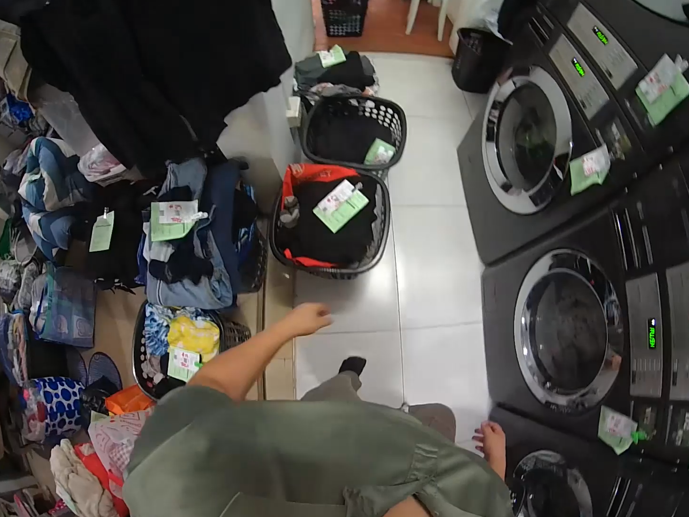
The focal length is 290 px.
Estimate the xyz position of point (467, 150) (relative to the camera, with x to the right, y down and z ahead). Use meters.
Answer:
(0.617, -0.549, 1.312)

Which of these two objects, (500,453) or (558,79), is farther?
(558,79)

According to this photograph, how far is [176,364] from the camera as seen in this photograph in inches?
31.96

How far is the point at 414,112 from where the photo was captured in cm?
149.7

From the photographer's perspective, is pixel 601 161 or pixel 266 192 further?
pixel 266 192

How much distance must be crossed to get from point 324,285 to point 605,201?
1112 mm

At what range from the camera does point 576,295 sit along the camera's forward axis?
81.0 cm

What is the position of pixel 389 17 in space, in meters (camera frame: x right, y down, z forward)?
(0.309, -1.807, 1.606)

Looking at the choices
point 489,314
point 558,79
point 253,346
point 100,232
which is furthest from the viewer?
point 489,314

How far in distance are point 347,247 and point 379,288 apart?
0.47 metres

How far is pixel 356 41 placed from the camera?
1.67 meters

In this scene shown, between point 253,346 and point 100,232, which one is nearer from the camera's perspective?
point 253,346

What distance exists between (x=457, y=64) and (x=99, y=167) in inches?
81.47

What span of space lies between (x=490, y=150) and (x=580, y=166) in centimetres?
60.1

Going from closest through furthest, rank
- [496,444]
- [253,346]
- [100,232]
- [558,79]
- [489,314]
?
[253,346] → [496,444] → [558,79] → [100,232] → [489,314]

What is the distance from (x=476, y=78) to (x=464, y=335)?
1615mm

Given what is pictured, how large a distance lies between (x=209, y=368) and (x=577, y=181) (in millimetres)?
874

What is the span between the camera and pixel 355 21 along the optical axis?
1.48 m

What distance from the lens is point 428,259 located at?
1348 mm

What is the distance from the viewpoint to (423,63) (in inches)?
64.49

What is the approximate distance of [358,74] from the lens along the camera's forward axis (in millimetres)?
1054

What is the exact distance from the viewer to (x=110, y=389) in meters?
1.14

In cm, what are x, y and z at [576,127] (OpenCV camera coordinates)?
(64.4, -37.3, 56.2)
